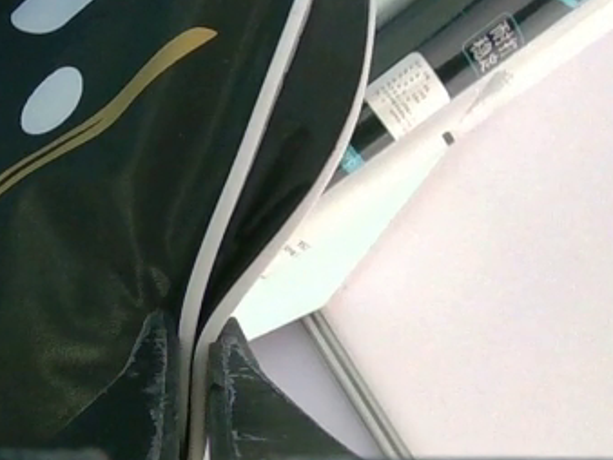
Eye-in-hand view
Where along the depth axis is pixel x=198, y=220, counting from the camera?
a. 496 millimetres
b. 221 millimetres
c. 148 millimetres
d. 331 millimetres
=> c.
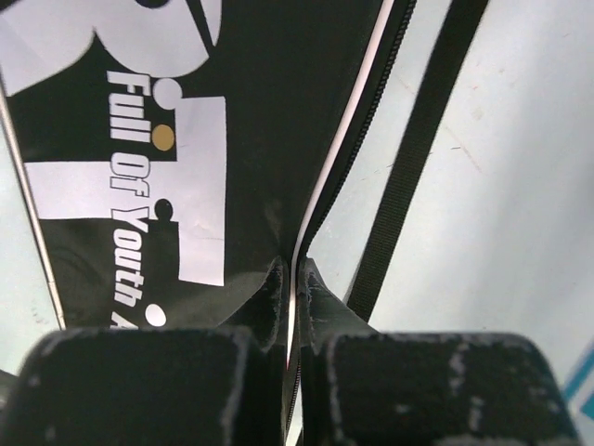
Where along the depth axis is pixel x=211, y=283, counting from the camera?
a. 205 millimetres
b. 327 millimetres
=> a.
